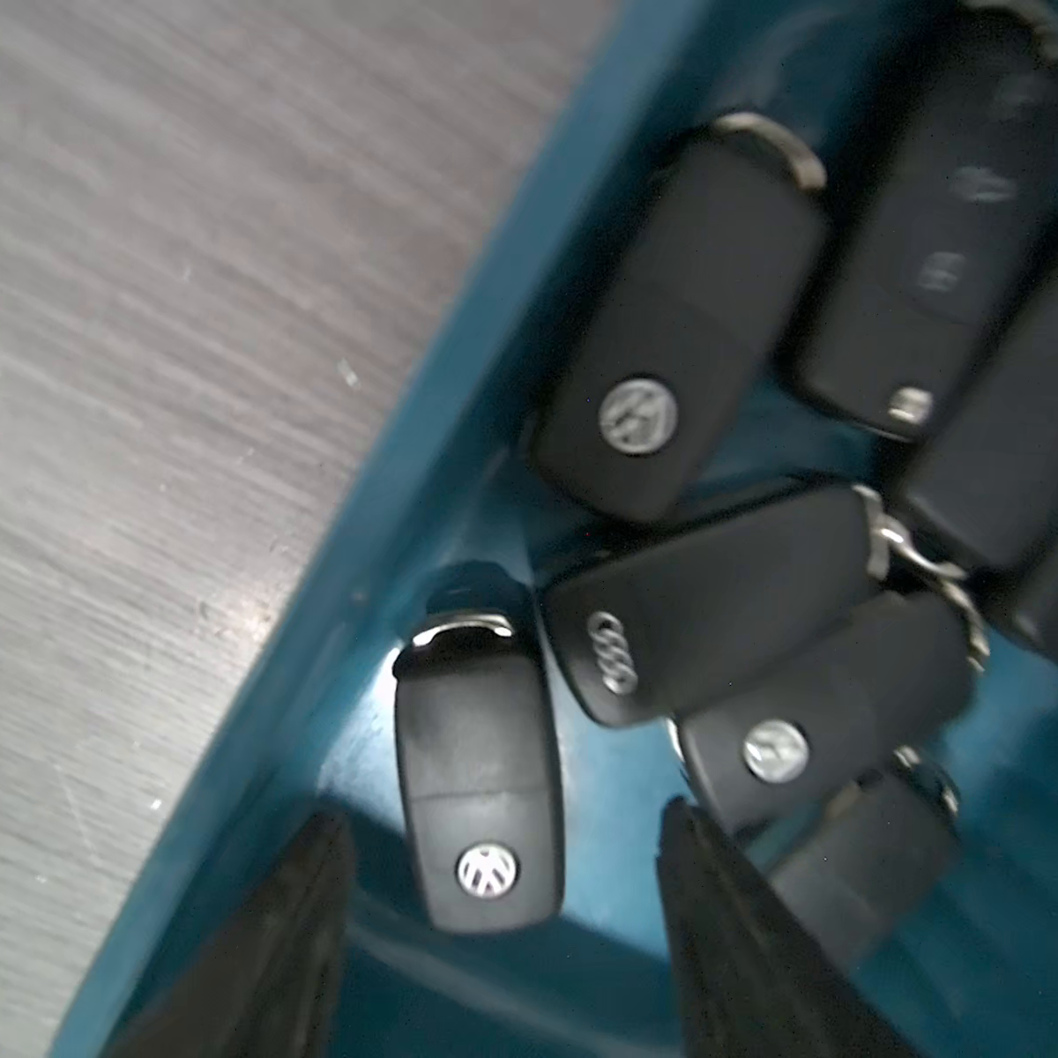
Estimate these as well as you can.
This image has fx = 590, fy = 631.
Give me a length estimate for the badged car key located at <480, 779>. It measures roughly 63 millimetres.
